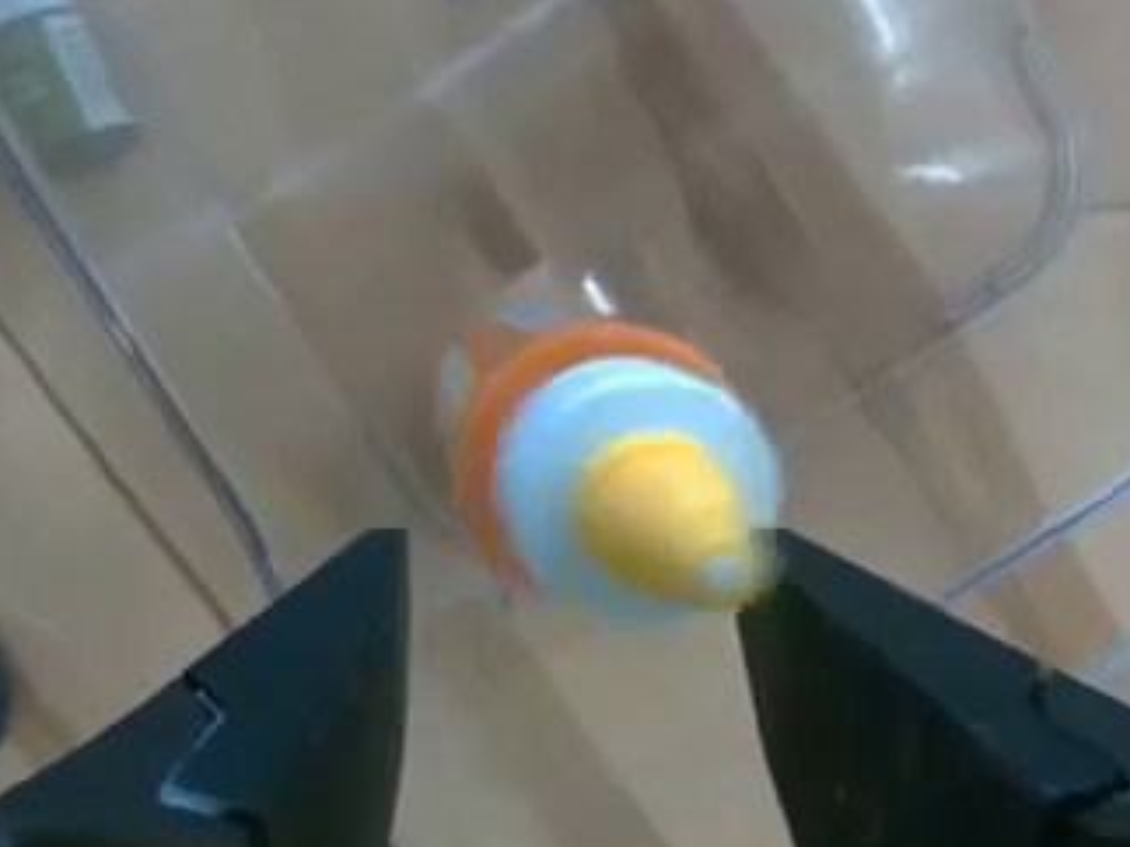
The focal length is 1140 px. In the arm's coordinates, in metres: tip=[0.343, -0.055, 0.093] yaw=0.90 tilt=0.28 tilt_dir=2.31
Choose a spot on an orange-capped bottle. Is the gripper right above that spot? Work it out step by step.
Orange-capped bottle: pixel (610, 484)
Where the gripper would land: (603, 594)
Gap right in the picture ≈ 0.000 m
Gap up in the picture ≈ 0.011 m
Picture right, in the arm's axes = (cos(yaw), sin(yaw)) = (cos(0.90), sin(0.90)) = (0.622, 0.783)
Picture up, in the arm's axes = (-sin(yaw), cos(yaw)) = (-0.783, 0.622)
Move = gap right · picture right + gap up · picture up = 0.000 · (0.622, 0.783) + 0.011 · (-0.783, 0.622) = (-0.009, 0.007) m
Target = tip + move = (0.343, -0.055) + (-0.009, 0.007) = (0.334, -0.048) m
Distance to move = √((-0.009)² + 0.007²) = 0.011 m
Lined up (within 0.02 m)? 0.011 < 0.02, so yes
